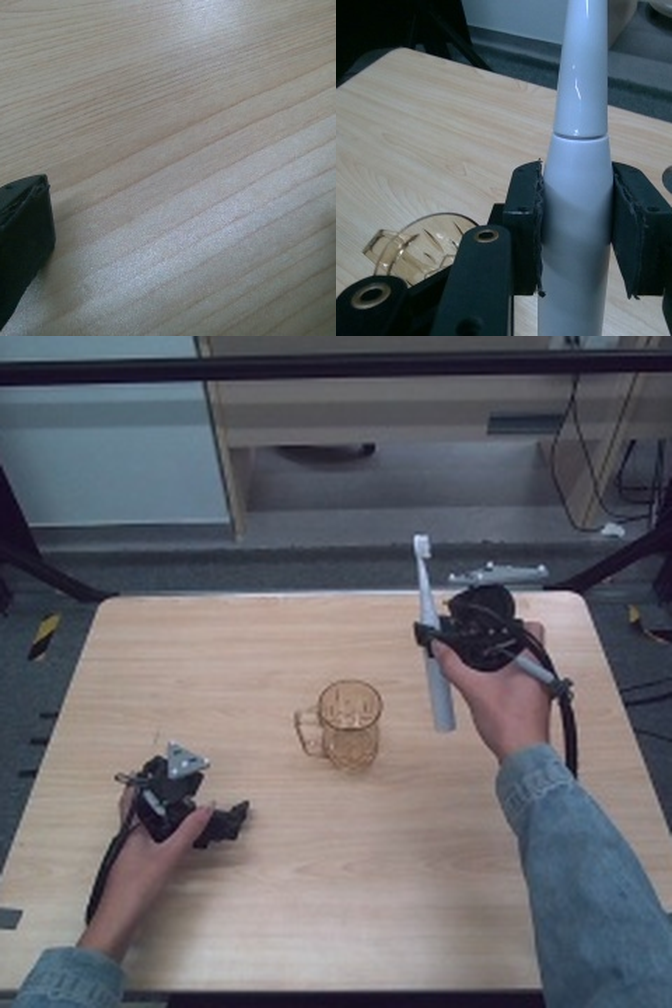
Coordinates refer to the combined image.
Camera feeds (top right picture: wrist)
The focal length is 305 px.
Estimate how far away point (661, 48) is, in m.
1.483
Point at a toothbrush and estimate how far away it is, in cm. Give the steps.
Pixel: (577, 175)
Edge pixels: (545, 166), (611, 169)
Apparent size = √((611 − 545)² + (169 − 166)²) = 66 px
Real size ≈ 2.0 cm
Depth = focal length × real size ÷ apparent size = 305 × 2.0 ÷ 66 = 9.2 cm
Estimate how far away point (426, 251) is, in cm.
22.6
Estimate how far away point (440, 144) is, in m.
0.400
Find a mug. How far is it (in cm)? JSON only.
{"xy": [416, 247], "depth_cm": 22.3}
